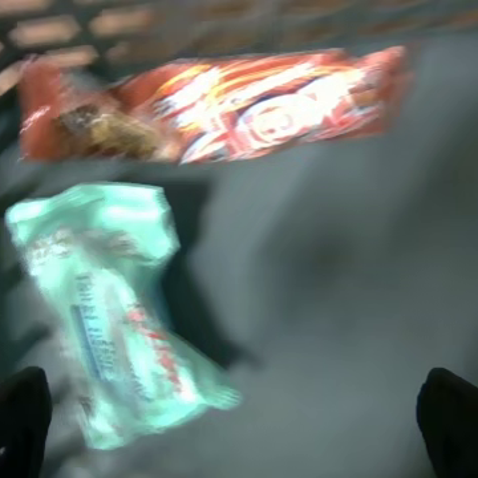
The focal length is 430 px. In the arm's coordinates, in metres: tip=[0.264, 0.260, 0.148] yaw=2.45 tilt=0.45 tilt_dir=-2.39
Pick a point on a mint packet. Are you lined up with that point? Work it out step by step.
Mint packet: pixel (117, 306)
Spot straight below the gripper: (215, 301)
Error right in the image: about -0.038 m
Error up in the image: about 0.007 m
Image right, in the arm's axes = (cos(yaw), sin(yaw)) = (cos(2.45), sin(2.45)) = (-0.770, 0.638)
Image up, in the arm's axes = (-sin(yaw), cos(yaw)) = (-0.638, -0.770)
Move = error right * image right + error up * image up = -0.038 * (-0.770, 0.638) + 0.007 * (-0.638, -0.770) = (0.025, -0.030) m
Goal = tip + move = (0.264, 0.260) + (0.025, -0.030) = (0.289, 0.230) m
Length of the move = sqrt(0.025^2 + (-0.030)^2) = 0.039 m
Lined up (within 0.02 m)? 0.039 >= 0.02, so no
